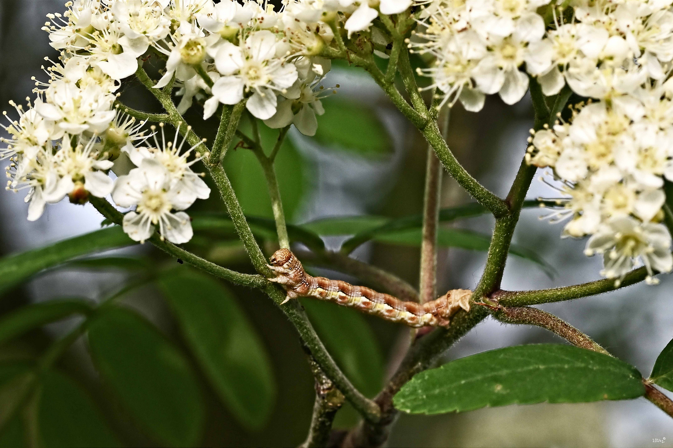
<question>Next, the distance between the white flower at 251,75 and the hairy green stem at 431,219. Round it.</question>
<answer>4 cm</answer>
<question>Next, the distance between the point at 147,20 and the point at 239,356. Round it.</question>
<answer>7 cm</answer>
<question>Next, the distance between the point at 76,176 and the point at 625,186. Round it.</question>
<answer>6 cm</answer>
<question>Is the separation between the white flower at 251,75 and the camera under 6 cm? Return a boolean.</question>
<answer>false</answer>
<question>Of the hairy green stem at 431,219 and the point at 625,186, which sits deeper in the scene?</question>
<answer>the hairy green stem at 431,219</answer>
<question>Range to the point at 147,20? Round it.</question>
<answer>12 cm</answer>
